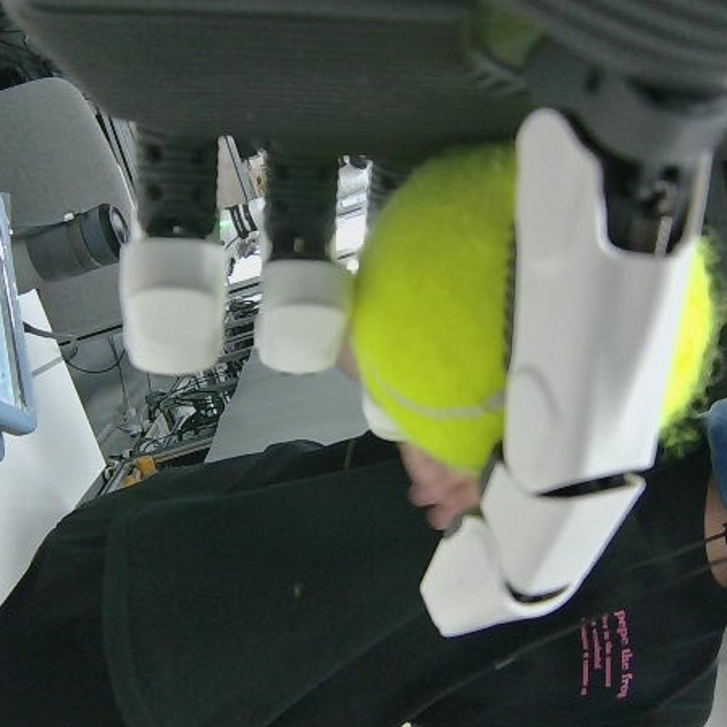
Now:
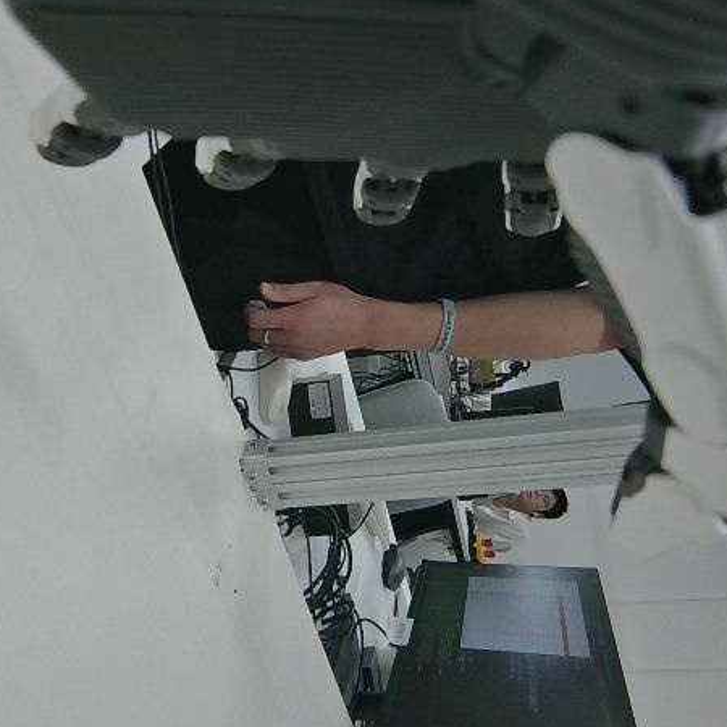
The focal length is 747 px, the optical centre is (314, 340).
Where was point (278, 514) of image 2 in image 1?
out of view
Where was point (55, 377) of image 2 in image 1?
out of view
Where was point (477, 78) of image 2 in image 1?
on the gripper
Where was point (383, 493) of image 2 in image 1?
out of view
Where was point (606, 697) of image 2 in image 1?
out of view
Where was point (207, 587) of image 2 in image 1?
out of view
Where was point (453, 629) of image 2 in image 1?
out of view
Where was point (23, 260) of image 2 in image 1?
out of view
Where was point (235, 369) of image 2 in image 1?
out of view
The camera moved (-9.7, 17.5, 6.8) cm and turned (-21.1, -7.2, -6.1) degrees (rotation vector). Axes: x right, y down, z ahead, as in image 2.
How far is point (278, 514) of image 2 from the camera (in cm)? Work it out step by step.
Match in image 1: out of view, so can't triangulate
Estimated depth ≈ 90.0 cm
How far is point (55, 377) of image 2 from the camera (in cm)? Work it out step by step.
Match in image 1: out of view, so can't triangulate
Estimated depth ≈ 43.6 cm
